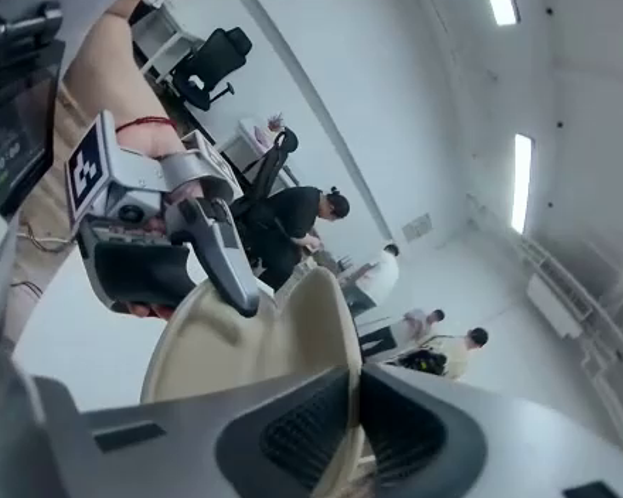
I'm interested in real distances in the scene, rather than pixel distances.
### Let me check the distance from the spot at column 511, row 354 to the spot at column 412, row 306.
The distance is about 1.77 m.

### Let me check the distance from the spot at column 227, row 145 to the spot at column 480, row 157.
The distance is about 3.53 m.

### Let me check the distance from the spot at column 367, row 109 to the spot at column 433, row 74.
The distance is about 1.05 m.

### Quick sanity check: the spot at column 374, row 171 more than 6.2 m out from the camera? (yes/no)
No.

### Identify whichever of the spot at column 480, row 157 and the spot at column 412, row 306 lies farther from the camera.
Looks like the spot at column 412, row 306.

